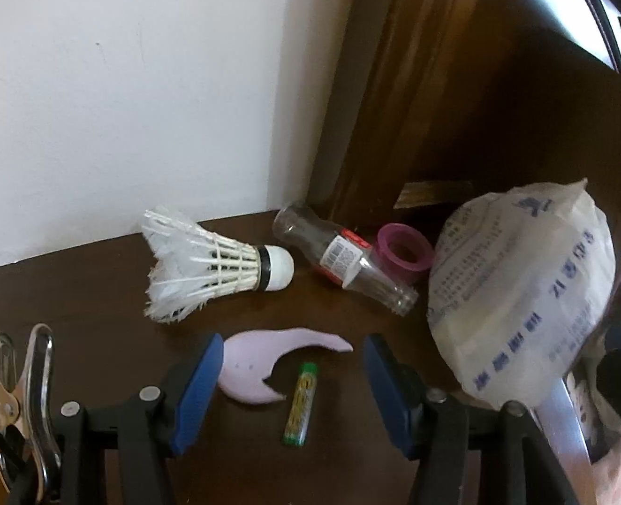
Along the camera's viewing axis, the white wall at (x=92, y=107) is 10.4 centimetres out.
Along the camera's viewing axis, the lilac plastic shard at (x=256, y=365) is 13.2 centimetres out.
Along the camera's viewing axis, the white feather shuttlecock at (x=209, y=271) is 13.0 centimetres out.
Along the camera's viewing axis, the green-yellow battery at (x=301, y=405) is 12.4 centimetres out.
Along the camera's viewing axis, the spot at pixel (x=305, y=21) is 11.6 centimetres out.
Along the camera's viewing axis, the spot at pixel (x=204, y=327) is 14.7 centimetres out.
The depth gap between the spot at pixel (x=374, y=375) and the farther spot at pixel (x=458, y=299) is 5.2 centimetres.
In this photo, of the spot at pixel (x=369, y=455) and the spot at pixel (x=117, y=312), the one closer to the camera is the spot at pixel (x=369, y=455).
